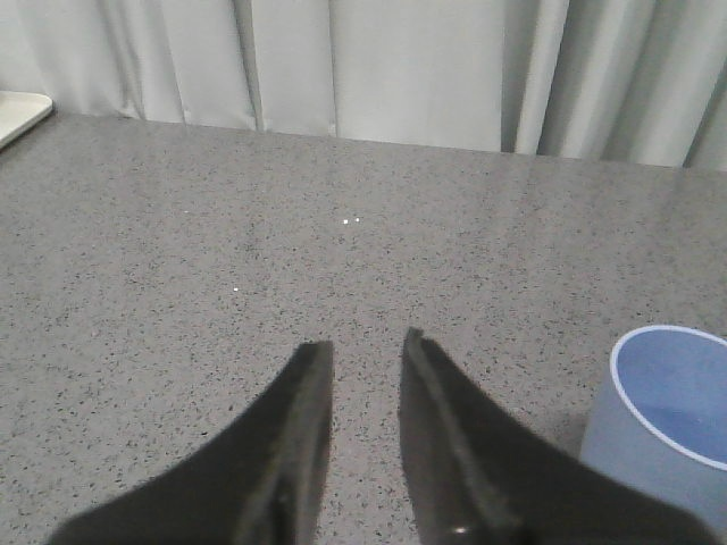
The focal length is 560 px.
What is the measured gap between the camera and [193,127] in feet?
2.129

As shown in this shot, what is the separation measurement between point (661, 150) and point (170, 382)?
580mm

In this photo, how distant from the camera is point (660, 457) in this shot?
22.1cm

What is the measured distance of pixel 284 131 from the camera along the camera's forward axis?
0.648 meters

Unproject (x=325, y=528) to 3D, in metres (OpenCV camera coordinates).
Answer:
(-0.020, 0.143, 0.285)

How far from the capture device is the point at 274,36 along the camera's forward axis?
1.891ft

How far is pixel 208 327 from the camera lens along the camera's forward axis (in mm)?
393

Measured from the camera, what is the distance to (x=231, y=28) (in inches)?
22.73

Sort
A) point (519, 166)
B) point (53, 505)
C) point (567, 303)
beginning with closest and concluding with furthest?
point (53, 505) → point (567, 303) → point (519, 166)

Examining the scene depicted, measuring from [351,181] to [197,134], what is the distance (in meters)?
0.198

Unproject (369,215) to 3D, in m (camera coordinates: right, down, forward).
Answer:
(0.005, -0.030, 0.522)

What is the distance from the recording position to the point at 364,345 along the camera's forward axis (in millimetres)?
387

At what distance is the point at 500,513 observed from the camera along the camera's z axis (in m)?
0.061

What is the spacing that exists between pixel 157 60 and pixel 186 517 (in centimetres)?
63.3

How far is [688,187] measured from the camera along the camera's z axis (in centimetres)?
60.0

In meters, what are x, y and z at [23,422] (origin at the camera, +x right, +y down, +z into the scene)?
(-0.197, 0.101, 0.324)

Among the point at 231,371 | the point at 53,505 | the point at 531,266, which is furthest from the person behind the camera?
the point at 531,266

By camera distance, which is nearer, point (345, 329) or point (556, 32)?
point (345, 329)

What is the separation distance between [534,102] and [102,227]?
459 millimetres

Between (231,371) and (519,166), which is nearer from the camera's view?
(231,371)

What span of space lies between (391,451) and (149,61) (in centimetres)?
50.1

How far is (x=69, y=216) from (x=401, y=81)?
1.172 feet

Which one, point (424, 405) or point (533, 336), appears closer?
point (424, 405)
